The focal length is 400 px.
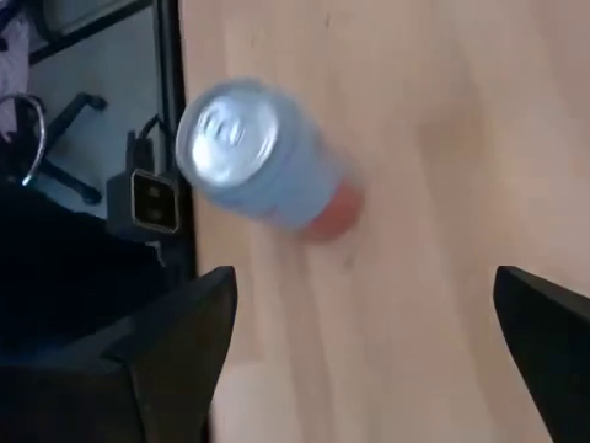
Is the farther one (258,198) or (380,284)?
(380,284)

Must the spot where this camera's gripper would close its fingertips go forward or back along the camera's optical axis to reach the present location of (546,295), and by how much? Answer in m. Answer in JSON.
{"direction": "back", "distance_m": 0.026}

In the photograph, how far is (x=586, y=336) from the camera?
2.76 inches

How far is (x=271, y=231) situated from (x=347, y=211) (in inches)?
2.41

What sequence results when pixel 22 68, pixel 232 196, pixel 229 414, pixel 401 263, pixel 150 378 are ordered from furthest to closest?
pixel 22 68 > pixel 229 414 > pixel 401 263 > pixel 232 196 > pixel 150 378

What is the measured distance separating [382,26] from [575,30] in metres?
0.132

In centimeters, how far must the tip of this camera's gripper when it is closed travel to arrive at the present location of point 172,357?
5.5

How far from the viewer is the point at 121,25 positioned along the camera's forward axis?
173.8 centimetres

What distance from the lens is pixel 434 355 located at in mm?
240

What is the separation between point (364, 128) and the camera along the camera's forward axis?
0.291m

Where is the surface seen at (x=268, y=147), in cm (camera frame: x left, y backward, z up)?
(1.1, -17.5, 3.2)

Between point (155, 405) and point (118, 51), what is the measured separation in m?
1.930

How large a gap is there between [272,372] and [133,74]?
1.638m

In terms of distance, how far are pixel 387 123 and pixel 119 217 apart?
20.2 cm

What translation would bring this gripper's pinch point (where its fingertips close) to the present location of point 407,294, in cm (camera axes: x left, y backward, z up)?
(-5.3, -14.6, -3.0)

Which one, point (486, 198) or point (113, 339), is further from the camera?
point (486, 198)

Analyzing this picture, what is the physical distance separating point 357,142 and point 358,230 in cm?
6.6

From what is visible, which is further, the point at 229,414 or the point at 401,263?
the point at 229,414

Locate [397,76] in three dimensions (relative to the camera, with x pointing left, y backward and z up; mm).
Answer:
(-76, -288, 106)

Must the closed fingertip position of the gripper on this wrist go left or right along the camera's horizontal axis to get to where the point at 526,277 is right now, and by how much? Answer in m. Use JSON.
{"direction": "right", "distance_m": 0.036}

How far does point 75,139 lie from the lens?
1694 millimetres

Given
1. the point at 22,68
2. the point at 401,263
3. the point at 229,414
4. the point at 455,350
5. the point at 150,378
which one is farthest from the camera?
the point at 22,68

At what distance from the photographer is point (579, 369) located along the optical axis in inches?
2.84

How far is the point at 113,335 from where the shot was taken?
69 mm

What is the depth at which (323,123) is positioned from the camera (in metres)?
0.306

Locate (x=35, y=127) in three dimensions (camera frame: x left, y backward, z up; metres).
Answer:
(1.013, -1.646, 0.369)

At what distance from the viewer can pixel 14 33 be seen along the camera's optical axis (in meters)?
2.008
